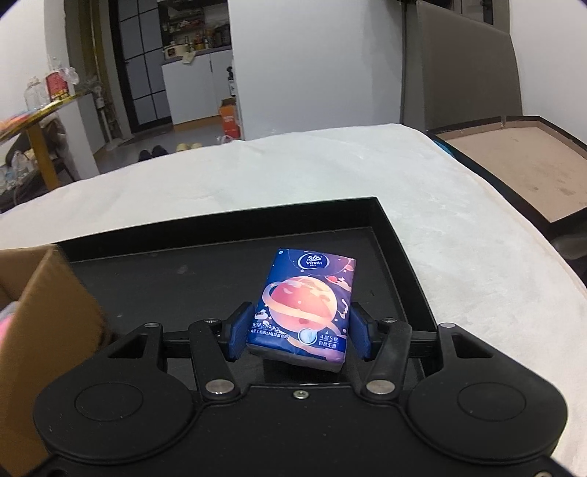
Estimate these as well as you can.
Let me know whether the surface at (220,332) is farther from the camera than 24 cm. no
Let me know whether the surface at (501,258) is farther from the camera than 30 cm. no
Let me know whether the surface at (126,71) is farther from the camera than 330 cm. no
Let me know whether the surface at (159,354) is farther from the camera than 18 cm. no
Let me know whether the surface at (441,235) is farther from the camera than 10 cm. yes
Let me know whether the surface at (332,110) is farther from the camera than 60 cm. yes
